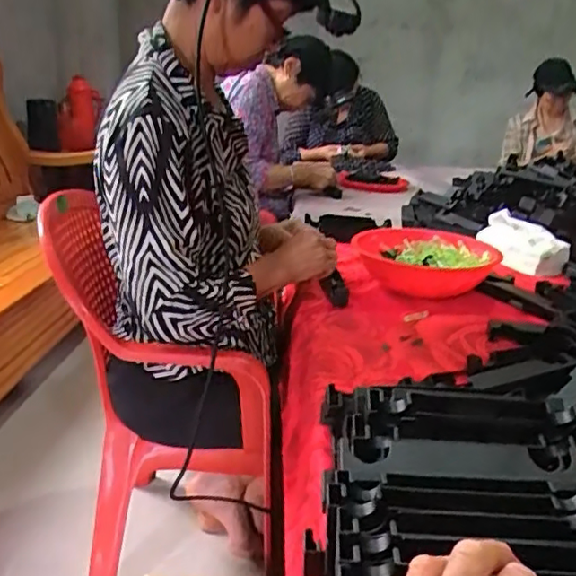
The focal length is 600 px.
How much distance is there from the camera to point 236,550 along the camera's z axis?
117.5 centimetres

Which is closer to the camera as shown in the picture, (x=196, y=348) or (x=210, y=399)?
(x=196, y=348)

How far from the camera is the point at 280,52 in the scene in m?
2.714

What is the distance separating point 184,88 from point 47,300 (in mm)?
1040

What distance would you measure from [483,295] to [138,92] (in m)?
0.678

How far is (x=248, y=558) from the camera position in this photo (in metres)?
1.165

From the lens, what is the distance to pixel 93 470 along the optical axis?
1.348m

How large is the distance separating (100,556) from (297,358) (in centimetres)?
51.1

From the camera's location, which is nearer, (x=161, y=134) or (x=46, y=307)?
(x=161, y=134)

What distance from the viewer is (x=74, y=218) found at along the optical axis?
1.029 m

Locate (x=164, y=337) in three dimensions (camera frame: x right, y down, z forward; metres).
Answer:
(-0.167, 0.067, 0.815)

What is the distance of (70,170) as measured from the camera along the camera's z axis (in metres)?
2.767

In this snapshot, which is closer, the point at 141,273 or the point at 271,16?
the point at 141,273

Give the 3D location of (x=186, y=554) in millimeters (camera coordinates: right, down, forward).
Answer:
(-203, 531, 1197)

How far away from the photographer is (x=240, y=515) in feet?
3.825

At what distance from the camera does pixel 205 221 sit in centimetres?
91.6

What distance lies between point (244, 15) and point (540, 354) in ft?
2.529

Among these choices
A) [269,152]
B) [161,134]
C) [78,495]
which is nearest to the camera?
[161,134]

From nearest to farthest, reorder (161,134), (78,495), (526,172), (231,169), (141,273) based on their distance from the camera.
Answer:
1. (141,273)
2. (161,134)
3. (231,169)
4. (78,495)
5. (526,172)

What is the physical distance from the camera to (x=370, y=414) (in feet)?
1.778

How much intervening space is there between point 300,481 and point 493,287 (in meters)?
0.592

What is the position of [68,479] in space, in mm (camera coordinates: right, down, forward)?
(-489, 427, 1340)

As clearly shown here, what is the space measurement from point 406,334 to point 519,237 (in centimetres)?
59.8
